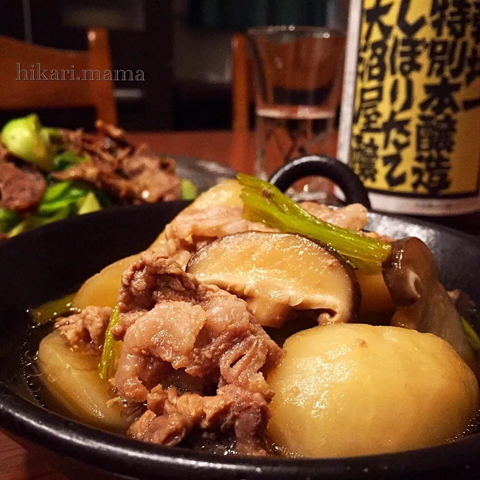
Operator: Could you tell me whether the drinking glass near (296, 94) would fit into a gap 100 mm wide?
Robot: Yes
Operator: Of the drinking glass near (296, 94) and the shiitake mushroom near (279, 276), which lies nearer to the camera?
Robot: The shiitake mushroom
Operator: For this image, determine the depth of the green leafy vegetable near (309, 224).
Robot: About 228 mm
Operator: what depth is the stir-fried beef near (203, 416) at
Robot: About 185 mm
